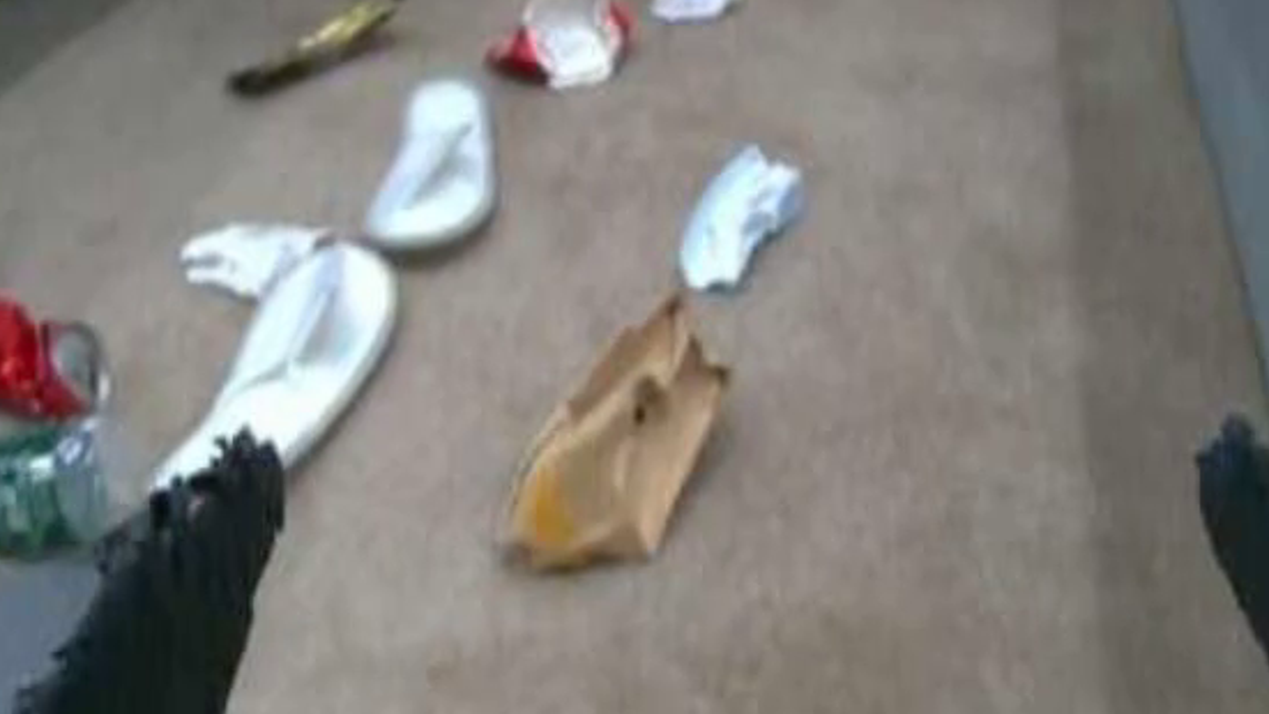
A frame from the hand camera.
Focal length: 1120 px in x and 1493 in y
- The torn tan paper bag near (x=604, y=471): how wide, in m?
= 0.09
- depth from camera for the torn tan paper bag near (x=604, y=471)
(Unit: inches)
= 27
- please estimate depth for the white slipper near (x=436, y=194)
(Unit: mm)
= 959
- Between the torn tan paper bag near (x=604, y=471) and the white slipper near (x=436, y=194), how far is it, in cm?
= 37
